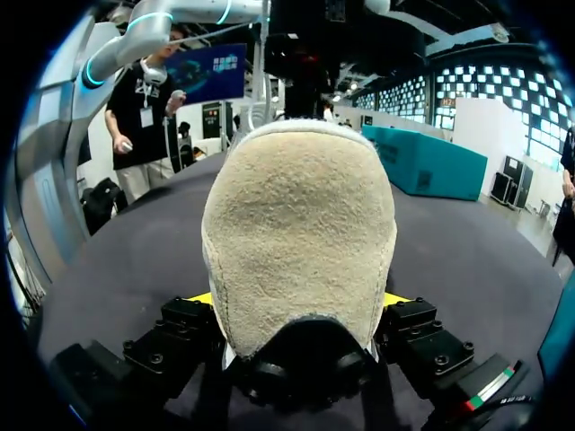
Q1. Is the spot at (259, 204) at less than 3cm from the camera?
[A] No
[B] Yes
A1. A

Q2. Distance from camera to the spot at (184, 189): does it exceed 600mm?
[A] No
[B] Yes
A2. A

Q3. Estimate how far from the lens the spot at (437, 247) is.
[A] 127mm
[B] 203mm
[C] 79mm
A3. B

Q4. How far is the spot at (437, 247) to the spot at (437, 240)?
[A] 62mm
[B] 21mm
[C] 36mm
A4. B

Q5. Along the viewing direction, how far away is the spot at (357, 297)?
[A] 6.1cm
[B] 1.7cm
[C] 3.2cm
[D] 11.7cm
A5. A

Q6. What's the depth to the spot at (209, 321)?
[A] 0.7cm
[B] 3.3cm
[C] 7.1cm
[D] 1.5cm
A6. C

